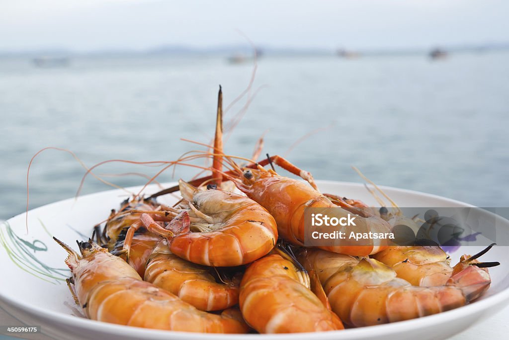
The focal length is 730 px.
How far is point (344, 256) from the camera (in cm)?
41.5
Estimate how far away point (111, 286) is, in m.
0.377
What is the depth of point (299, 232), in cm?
43.8
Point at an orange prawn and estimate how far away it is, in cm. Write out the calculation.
Position in the image: (387, 290)
Opposite edges: (304, 267), (482, 293)
Span in the image = √((482 − 304)² + (293 − 267)²) = 180 px
Real span ≈ 9.5 cm
Distance = focal length × real span / span in the image = 730 × 9.5 / 180 = 38.5 cm
